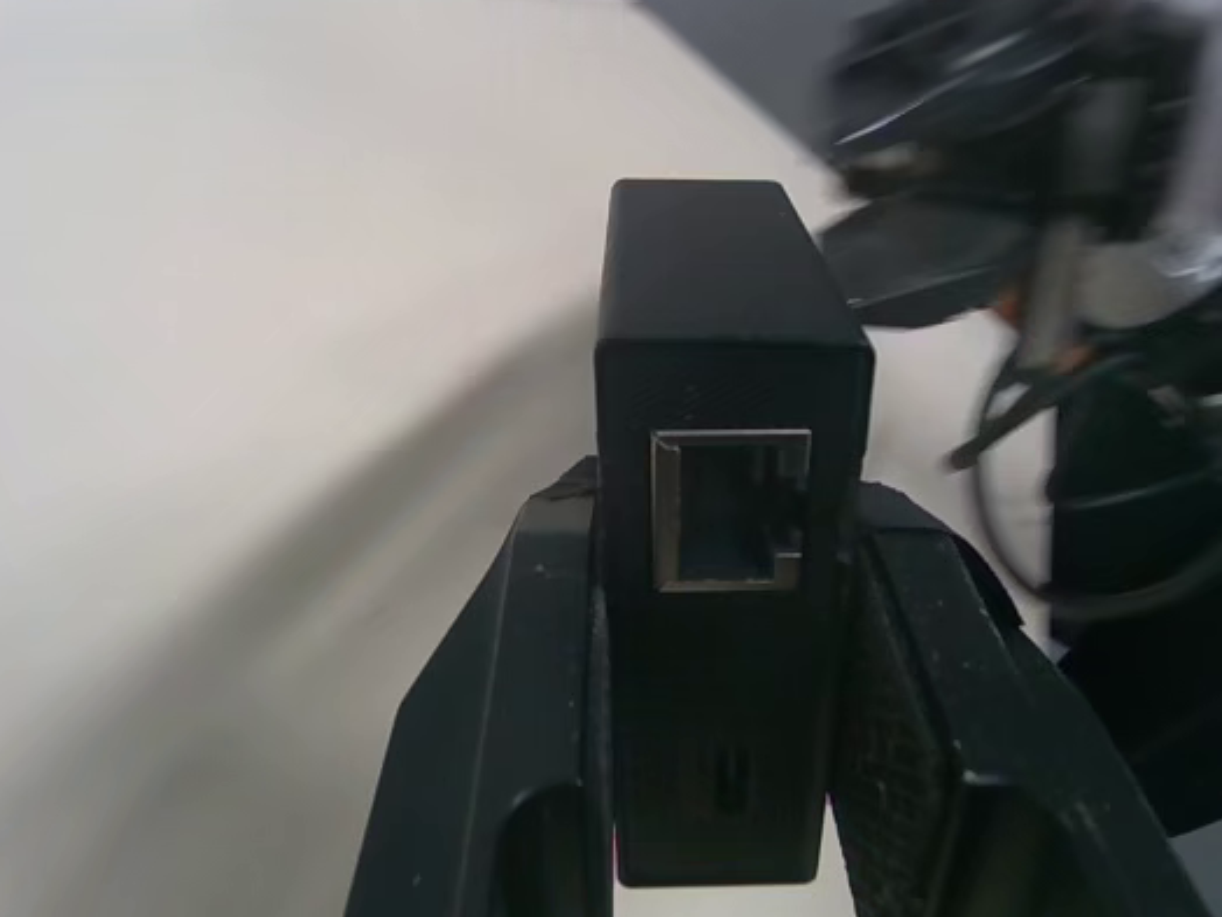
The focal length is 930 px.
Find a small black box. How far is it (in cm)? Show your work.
Location: (731, 355)
Opposite edges: (602, 533), (850, 533)
Apparent size = 850 - 602 = 248 px
Real size ~ 1.9 cm
Distance = focal length * real size / apparent size = 930 * 1.9 / 248 = 7.1 cm
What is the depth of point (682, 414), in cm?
7.1
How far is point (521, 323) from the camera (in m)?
0.265
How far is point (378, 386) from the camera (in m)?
0.214
